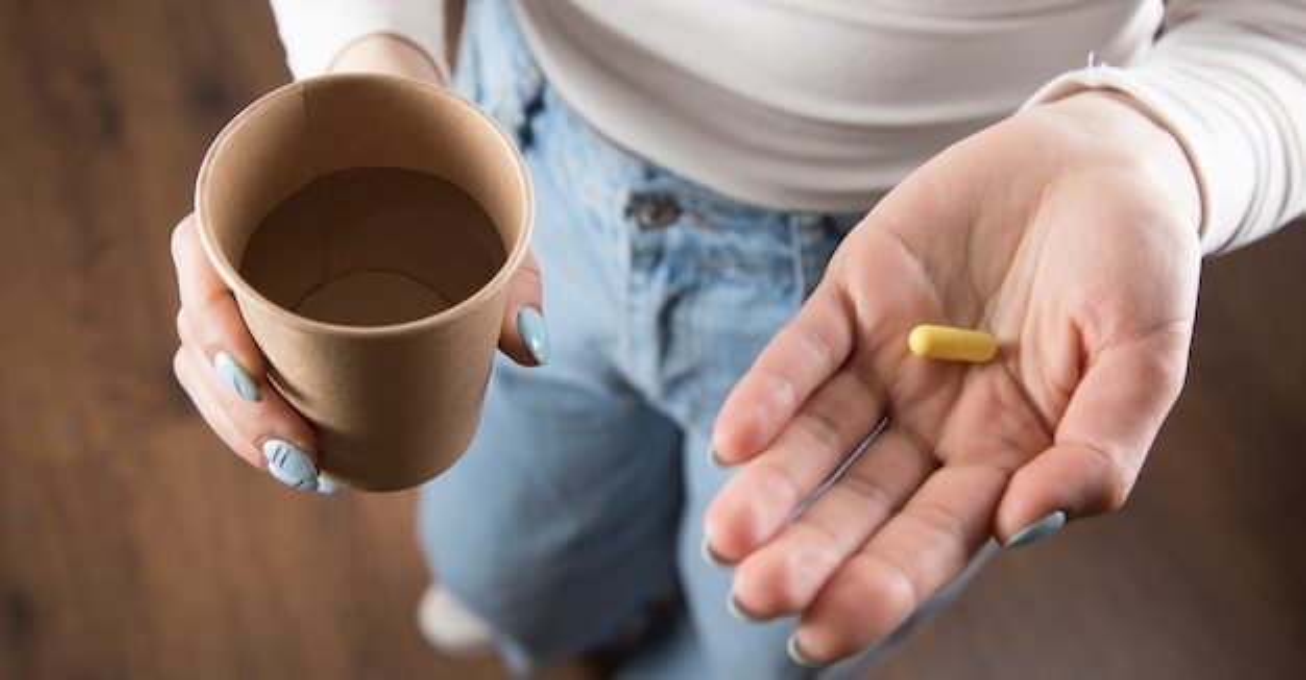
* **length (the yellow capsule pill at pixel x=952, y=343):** 2.3 centimetres
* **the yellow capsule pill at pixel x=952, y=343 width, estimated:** 0.8 centimetres
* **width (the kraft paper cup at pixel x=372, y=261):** 7.7 centimetres
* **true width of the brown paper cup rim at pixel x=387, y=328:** 7.6 centimetres
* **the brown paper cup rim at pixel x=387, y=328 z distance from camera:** 43.5 centimetres
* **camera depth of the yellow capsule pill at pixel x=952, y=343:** 51.0 centimetres
